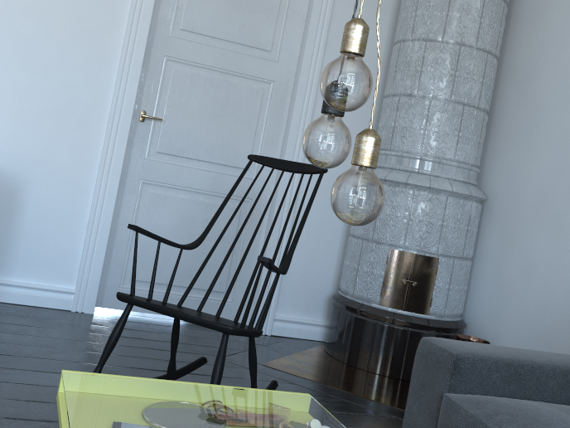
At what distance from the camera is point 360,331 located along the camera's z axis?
158 inches

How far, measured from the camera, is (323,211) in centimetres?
446

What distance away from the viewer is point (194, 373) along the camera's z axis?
10.7ft

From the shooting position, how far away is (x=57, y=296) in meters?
3.96

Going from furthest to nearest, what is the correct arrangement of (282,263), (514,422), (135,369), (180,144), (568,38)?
(180,144) > (568,38) > (135,369) > (282,263) > (514,422)

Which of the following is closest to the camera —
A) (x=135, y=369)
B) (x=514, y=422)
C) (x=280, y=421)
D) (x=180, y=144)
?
(x=514, y=422)

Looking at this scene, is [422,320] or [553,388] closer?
[553,388]

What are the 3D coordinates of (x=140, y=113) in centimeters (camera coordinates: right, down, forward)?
(-82, -57, 408)

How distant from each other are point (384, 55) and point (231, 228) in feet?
4.70

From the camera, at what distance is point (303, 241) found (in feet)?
14.5

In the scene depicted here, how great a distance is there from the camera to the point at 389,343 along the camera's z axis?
3.93 metres

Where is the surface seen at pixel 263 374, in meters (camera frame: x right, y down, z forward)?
(-0.10, 0.75, 3.50)

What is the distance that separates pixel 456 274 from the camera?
4019mm

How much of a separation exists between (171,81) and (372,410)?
209 cm

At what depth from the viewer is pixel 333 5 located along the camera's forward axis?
14.3 ft

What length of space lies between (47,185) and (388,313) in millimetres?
1955

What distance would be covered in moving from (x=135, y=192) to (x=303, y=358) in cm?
131

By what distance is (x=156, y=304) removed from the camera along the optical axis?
2576mm

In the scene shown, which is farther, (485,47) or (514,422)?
(485,47)

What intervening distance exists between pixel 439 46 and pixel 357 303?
4.84 feet

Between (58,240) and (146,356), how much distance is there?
0.95 metres

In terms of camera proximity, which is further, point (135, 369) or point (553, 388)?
point (135, 369)

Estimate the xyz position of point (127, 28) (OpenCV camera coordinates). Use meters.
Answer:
(-0.87, -1.02, 3.92)
